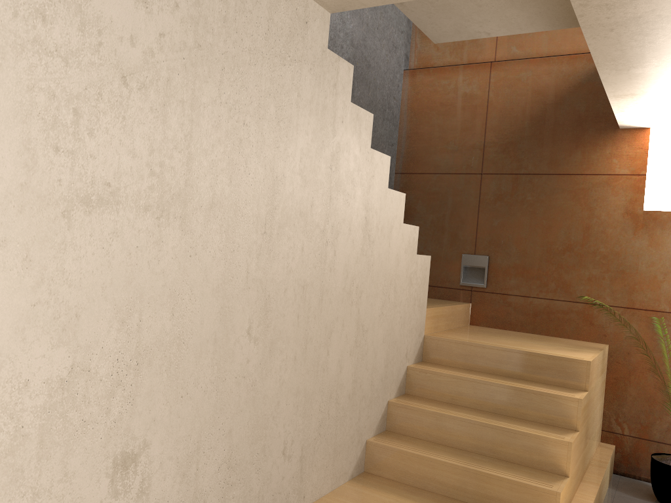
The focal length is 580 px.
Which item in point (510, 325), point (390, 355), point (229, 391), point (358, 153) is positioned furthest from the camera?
point (510, 325)

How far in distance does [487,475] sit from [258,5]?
245 cm

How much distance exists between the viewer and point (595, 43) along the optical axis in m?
2.75

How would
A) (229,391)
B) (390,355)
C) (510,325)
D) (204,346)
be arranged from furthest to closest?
(510,325) → (390,355) → (229,391) → (204,346)

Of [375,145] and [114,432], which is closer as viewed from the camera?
[114,432]

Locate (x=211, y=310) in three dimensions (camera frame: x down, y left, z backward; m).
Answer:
(0.22, 0.45, -2.13)

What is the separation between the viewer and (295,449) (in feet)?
8.78

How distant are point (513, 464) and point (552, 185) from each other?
2301mm

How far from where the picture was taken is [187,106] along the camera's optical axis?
6.39 feet

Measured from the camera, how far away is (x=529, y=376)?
3.59 metres

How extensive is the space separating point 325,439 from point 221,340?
1.02 metres

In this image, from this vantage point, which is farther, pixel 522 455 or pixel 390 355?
pixel 390 355

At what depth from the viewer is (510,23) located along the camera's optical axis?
10.9 ft

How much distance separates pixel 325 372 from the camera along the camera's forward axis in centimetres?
286

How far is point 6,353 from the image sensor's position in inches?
58.3

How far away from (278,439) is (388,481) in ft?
3.12

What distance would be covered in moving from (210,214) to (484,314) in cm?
321

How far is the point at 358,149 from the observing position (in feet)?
9.75

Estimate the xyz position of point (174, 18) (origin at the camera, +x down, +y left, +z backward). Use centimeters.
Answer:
(-75, 52, -187)

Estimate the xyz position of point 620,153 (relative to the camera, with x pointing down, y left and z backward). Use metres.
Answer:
(-0.72, -2.11, -4.29)

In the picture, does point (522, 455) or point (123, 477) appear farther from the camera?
point (522, 455)

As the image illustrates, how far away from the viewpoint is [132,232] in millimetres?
1794

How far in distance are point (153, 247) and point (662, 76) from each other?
2801mm
